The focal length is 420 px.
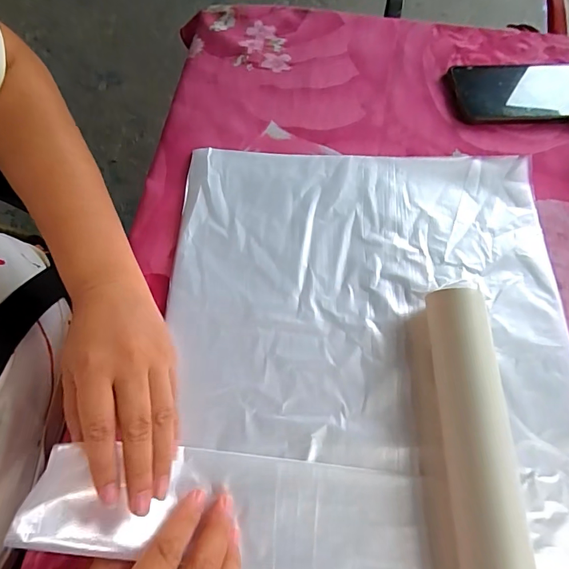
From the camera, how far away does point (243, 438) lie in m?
0.300

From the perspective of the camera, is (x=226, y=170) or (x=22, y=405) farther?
(x=226, y=170)

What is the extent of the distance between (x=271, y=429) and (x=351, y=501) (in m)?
0.064

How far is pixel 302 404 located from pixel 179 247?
15.6cm

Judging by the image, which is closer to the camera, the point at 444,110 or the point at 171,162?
the point at 171,162

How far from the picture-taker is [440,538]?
289 mm

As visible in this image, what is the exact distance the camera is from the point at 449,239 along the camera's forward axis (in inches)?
14.31

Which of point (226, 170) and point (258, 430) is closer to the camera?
point (258, 430)

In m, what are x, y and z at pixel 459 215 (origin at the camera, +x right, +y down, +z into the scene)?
(0.148, -0.063, 0.371)

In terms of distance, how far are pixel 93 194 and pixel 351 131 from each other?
0.251 meters

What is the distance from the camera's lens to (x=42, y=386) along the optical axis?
1.009ft

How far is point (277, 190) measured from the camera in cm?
36.1

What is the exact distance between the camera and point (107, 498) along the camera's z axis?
0.763 ft

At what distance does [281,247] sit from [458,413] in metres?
0.172

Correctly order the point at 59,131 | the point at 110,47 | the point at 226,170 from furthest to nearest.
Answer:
the point at 110,47 > the point at 226,170 > the point at 59,131

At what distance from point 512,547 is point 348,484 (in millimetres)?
99

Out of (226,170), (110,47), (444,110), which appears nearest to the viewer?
(226,170)

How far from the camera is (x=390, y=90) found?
0.423 meters

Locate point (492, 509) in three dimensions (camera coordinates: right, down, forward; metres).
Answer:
(0.125, 0.135, 0.293)

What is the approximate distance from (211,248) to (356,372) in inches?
5.85

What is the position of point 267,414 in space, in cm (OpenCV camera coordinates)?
(-1.4, 8.9, 30.6)

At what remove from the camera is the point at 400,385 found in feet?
1.055

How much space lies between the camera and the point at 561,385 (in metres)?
0.330
